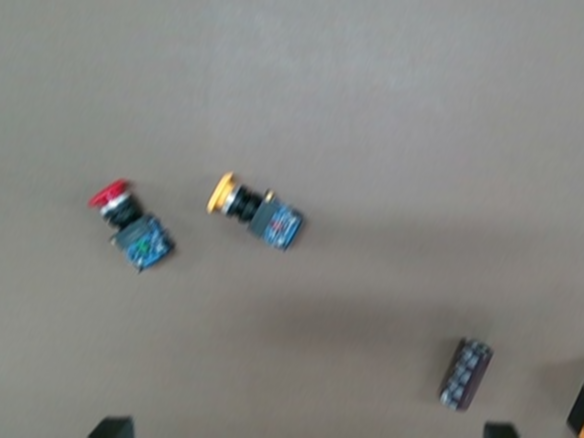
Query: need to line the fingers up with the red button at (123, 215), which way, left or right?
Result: left
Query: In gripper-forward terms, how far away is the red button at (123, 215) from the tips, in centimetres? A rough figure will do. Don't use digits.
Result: thirty-six centimetres
